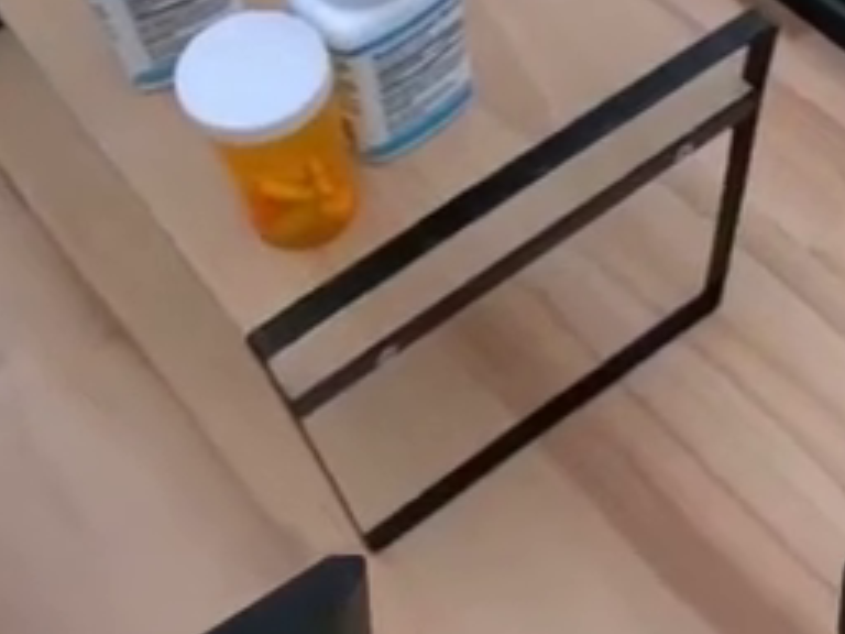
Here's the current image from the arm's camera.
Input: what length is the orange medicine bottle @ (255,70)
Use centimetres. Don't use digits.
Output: seven centimetres
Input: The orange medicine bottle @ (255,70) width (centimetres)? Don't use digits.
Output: four centimetres
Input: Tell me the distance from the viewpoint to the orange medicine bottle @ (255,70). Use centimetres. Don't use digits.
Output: thirty-one centimetres
